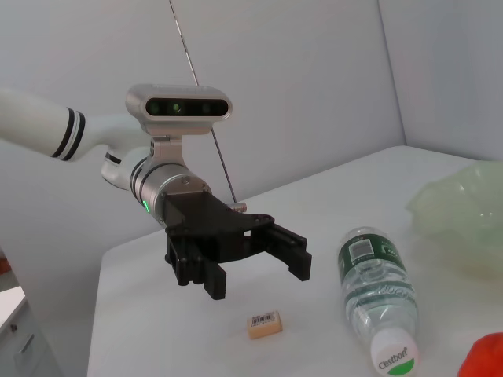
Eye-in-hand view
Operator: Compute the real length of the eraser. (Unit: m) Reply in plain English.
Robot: The estimate for the length of the eraser is 0.033 m.
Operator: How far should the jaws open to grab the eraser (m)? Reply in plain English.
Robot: Side to side, the width of the eraser is about 0.021 m.
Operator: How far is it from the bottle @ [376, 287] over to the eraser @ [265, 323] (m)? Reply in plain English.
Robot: The distance of the bottle from the eraser is about 0.122 m.
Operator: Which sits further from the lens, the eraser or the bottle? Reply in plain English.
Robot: Between the bottle and the eraser, the object deeper in the scene is the eraser.
